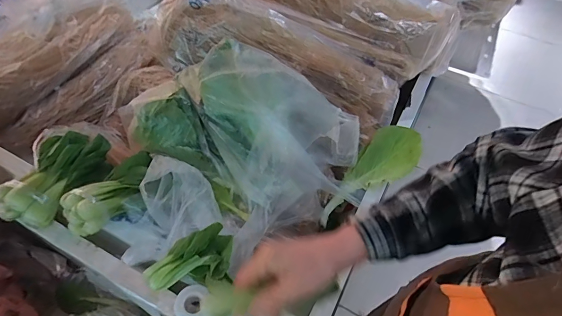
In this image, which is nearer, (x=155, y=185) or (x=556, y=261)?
(x=556, y=261)

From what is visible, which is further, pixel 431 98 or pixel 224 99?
pixel 431 98

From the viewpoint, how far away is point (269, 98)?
24.85 inches

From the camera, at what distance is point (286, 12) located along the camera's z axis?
0.839 m

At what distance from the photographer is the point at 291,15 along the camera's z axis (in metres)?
0.834

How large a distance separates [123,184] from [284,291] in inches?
14.42

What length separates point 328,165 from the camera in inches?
27.49

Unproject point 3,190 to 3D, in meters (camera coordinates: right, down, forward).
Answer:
(-0.436, 0.051, 0.548)

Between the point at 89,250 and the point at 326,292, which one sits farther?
the point at 89,250

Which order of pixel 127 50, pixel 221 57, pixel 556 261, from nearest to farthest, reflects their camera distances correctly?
1. pixel 556 261
2. pixel 221 57
3. pixel 127 50

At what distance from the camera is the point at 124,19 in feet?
3.506

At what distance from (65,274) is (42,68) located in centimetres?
51.8

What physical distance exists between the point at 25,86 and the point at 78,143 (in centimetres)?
32.7

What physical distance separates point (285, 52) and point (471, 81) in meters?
2.217

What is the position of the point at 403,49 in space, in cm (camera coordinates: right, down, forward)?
(26.7, -23.7, 76.3)

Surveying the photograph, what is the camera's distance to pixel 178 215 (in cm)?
56.5

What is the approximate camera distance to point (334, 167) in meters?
0.707

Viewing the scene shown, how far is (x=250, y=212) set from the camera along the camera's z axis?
59.4cm

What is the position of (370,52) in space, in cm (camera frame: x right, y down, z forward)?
(19.7, -23.1, 76.6)

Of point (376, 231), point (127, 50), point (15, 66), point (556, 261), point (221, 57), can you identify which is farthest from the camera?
point (127, 50)

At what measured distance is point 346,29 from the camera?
795mm

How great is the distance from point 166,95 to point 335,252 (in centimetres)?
45.3

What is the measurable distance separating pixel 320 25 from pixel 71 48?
649 mm
